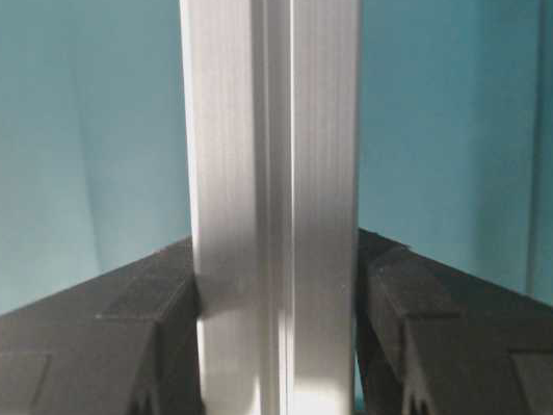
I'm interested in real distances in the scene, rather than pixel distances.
Can you estimate how far the spot at x=510, y=21 is from the spot at x=82, y=68? A rough figure will do.
Answer:
294 mm
What's the distance between the spot at x=1, y=225 and the spot at x=20, y=173? A rough figure will do.
Answer:
44 mm
Please report the distance between the lens and the spot at x=82, y=68. A rough figure will do.
Answer:
467 mm
